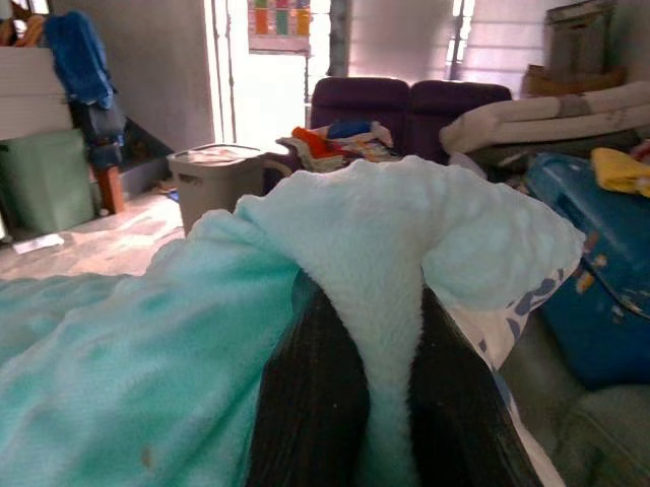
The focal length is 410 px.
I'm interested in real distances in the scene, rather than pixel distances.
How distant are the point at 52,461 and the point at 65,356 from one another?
24 mm

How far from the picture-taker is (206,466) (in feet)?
0.233

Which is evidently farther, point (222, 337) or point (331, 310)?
point (222, 337)

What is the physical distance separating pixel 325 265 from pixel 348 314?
0.011 meters

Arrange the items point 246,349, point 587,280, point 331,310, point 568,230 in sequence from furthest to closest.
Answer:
point 587,280 → point 568,230 → point 246,349 → point 331,310

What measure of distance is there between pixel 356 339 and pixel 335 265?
0.043ft

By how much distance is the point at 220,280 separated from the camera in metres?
0.100

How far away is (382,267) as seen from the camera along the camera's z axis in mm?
68

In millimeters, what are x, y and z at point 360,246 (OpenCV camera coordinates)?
(6, 1, 71)

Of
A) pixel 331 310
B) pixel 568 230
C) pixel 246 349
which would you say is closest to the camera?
pixel 331 310

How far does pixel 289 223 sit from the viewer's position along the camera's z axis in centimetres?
9.3

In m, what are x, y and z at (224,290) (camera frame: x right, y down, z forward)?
(-0.023, 0.012, 0.096)

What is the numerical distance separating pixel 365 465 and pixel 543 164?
119.1cm

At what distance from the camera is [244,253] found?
0.102 m

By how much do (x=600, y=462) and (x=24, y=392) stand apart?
30.48 inches

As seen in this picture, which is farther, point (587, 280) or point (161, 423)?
point (587, 280)

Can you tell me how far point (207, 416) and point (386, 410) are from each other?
0.113 feet

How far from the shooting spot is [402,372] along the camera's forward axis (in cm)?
6.1

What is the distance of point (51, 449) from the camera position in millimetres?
72

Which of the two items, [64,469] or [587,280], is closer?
[64,469]

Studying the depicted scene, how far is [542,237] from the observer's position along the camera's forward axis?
0.149 metres

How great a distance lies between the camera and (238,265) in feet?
0.331

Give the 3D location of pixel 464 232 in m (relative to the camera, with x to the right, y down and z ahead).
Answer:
(0.041, -0.002, 0.121)
